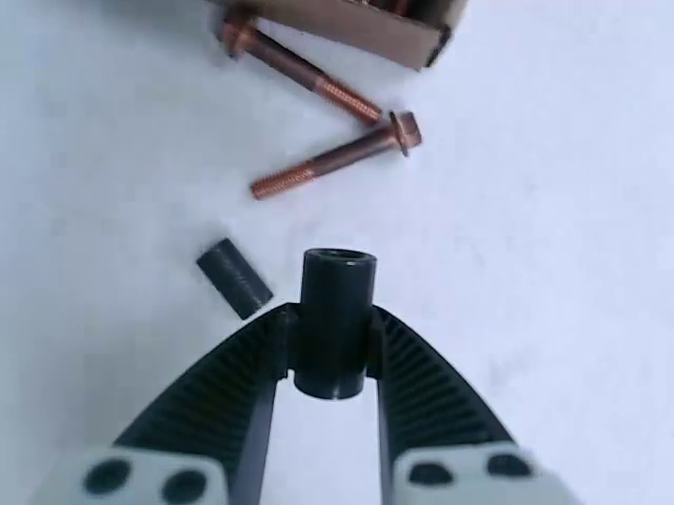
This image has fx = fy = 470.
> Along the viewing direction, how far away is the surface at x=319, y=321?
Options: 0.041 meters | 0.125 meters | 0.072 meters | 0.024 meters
0.125 meters
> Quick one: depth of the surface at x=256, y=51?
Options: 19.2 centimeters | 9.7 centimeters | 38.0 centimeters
19.2 centimeters
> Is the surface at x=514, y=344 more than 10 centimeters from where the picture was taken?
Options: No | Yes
Yes
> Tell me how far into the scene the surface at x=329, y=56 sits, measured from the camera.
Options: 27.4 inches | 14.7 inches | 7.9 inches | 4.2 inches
7.9 inches
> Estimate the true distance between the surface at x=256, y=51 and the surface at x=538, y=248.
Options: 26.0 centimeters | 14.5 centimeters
14.5 centimeters
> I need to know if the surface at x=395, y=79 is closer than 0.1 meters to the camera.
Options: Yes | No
No
